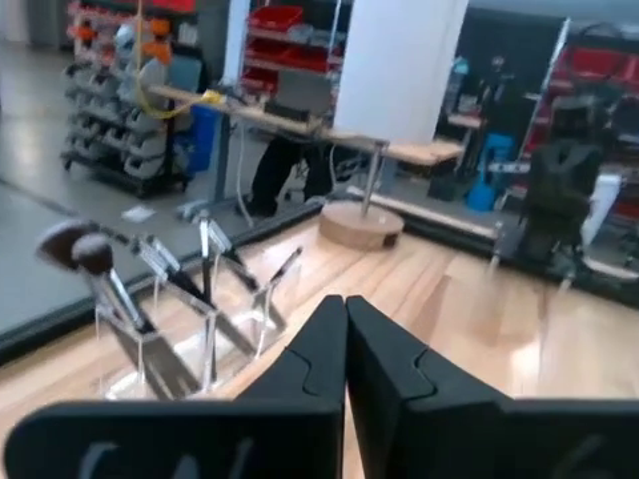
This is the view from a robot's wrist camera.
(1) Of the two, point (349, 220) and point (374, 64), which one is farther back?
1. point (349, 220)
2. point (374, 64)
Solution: 1
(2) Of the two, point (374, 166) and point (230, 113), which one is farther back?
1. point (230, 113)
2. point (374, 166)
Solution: 1
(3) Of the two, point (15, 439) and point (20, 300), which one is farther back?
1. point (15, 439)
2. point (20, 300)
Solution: 2
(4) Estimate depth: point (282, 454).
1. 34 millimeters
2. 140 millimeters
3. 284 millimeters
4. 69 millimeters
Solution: 1
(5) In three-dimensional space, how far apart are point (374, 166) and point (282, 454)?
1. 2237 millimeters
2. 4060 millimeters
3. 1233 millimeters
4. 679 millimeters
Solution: 4
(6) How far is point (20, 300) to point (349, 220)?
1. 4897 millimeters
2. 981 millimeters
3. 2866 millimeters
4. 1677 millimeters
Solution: 4
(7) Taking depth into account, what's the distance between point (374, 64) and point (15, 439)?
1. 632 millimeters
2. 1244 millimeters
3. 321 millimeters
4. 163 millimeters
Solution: 1
